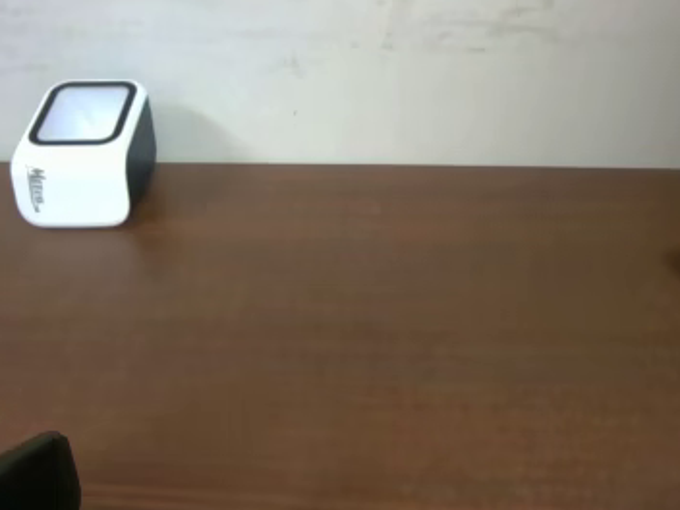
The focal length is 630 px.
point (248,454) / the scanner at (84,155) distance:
301 mm
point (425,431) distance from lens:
333 mm
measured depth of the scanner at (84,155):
508 mm
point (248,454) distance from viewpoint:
324 mm
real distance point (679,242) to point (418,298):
234 mm
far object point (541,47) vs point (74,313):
point (541,47)
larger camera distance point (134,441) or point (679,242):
point (679,242)
